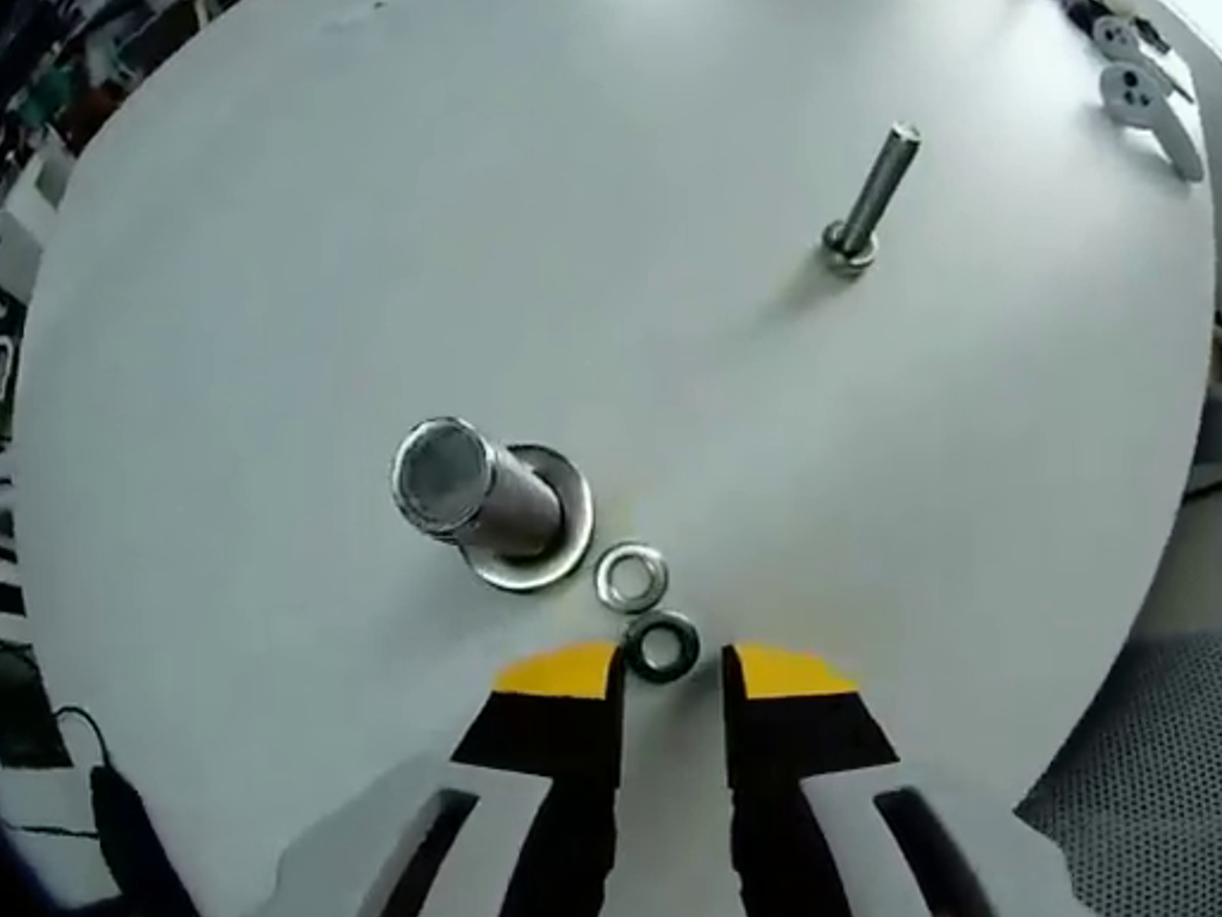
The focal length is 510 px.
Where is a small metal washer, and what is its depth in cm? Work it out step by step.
Position in the image: (630, 551)
Edge pixels: (594, 578), (668, 578)
Span in the image = 668 − 594 = 74 px
Physical span ≈ 2.0 cm
Depth = focal length × physical span ÷ span in the image = 510 × 2.0 ÷ 74 = 13.8 cm
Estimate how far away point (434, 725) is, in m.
0.116
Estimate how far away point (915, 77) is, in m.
0.212
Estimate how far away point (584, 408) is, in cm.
14.6
